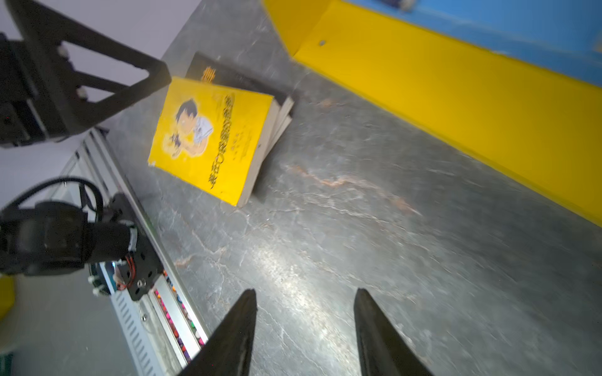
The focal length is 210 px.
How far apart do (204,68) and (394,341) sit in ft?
1.391

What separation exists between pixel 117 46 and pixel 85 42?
1.7 centimetres

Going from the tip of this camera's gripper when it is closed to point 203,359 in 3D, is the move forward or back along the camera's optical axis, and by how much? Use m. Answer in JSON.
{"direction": "back", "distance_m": 0.036}

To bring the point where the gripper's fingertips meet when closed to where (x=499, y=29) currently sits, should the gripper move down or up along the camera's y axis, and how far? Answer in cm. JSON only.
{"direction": "up", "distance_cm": 13.0}

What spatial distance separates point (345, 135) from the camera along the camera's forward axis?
0.950ft

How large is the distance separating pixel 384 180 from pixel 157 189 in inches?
15.86

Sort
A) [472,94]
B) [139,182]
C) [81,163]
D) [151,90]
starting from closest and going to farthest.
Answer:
[151,90] → [472,94] → [139,182] → [81,163]

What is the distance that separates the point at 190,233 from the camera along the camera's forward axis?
1.149 ft

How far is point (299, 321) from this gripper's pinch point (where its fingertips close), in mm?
200

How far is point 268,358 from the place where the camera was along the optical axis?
264mm

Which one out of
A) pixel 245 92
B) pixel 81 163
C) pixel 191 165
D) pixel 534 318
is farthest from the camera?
pixel 81 163

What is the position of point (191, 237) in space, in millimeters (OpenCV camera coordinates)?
(-186, 87, 348)

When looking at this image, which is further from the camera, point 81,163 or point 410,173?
point 81,163

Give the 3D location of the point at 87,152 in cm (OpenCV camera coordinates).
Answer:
(-52.4, -6.6, 51.3)

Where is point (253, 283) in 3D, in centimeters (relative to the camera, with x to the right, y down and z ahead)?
(-7.0, 13.2, 29.2)

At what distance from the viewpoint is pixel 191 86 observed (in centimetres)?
34.0

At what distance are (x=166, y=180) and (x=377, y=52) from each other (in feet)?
1.340

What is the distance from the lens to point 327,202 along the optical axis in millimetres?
279

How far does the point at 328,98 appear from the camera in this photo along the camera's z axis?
0.311m

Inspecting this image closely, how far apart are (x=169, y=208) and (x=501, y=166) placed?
1.560 ft

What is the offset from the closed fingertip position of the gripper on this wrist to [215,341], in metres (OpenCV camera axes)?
(-0.026, -0.005, -0.030)

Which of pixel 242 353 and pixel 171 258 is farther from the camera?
pixel 171 258

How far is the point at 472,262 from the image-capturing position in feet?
0.702

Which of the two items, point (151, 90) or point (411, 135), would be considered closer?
point (151, 90)

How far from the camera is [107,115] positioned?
5.71 inches

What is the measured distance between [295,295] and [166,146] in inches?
11.85

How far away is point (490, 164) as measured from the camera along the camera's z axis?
22.4cm
